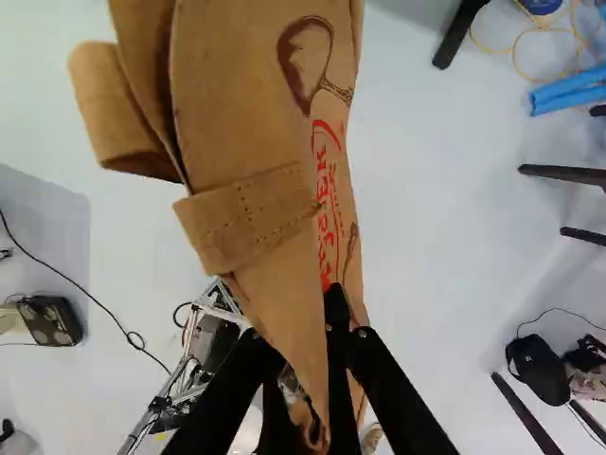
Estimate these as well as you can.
<question>What depth does the camera see the spot at (506, 275) at?</question>
<answer>about 1.232 m</answer>
<question>What depth does the camera see the spot at (329, 151) at?</question>
<answer>about 0.201 m</answer>
<question>What depth does the camera see the spot at (77, 229) at?</question>
<answer>about 1.277 m</answer>
<question>What depth does the camera see the spot at (420, 188) at?</question>
<answer>about 1.104 m</answer>
<question>What depth does the camera see the spot at (514, 158) at?</question>
<answer>about 1.033 m</answer>
